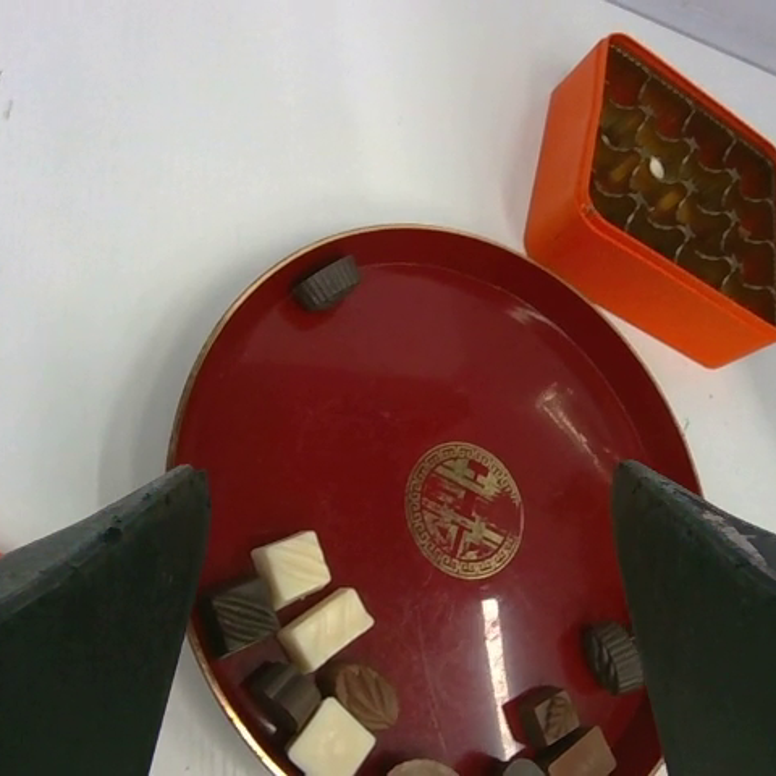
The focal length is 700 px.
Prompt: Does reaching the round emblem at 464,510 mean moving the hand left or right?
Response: Right for the round emblem at 464,510.

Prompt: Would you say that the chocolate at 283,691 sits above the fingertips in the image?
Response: No.

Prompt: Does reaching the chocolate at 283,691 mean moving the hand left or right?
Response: Left for the chocolate at 283,691.

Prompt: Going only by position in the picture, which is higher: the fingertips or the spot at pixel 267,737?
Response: In the picture, the fingertips appear higher than the spot at pixel 267,737.

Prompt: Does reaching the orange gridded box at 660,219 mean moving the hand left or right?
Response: Right for the orange gridded box at 660,219.

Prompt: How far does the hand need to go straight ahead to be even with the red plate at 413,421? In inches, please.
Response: 5.3 in ahead.

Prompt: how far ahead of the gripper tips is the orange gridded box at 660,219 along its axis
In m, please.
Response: Close to 0.302 m.

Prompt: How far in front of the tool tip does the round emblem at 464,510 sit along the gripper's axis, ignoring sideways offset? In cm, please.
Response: About 9.7 cm, forward only.

